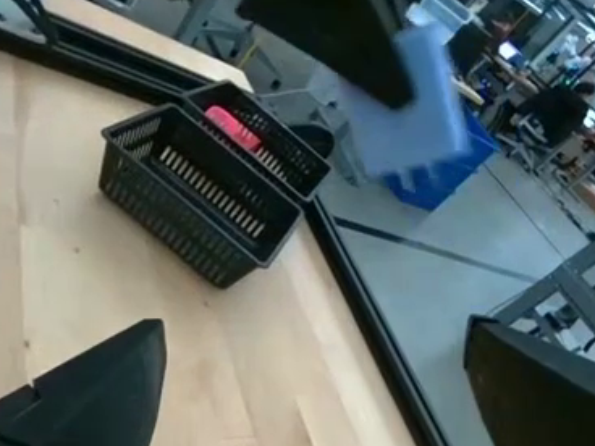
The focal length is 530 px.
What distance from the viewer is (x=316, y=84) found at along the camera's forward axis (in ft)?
12.201

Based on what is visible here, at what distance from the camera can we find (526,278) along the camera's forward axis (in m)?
3.877

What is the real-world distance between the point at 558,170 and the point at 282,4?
535.7 centimetres

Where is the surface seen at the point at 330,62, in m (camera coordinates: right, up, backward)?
(0.013, 0.066, -0.221)

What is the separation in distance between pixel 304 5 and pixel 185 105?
11.18 inches

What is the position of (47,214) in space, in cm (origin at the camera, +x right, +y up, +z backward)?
(-17.5, 0.6, -35.3)

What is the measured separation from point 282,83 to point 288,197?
3107mm

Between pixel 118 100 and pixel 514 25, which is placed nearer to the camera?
pixel 118 100

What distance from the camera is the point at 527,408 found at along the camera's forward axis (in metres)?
0.085

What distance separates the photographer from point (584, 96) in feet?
15.857

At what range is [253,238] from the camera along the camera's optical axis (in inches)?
18.79

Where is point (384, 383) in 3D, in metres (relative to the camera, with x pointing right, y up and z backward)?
(0.074, -0.141, -0.454)

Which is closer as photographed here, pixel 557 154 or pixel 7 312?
pixel 7 312

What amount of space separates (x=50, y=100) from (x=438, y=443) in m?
0.434

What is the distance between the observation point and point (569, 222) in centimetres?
502.2

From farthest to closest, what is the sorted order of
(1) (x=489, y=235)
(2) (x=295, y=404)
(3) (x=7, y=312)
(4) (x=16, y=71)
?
(1) (x=489, y=235) > (4) (x=16, y=71) > (2) (x=295, y=404) > (3) (x=7, y=312)

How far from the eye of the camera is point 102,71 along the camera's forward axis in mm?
505

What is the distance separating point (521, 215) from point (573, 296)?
99.85 inches

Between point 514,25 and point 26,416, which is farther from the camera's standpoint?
point 514,25

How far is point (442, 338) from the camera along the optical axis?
8.061 ft

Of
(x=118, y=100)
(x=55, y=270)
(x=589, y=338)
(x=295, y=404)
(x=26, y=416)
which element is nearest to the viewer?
(x=26, y=416)

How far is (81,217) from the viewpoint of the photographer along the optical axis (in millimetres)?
372

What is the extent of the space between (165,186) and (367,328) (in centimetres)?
23.4
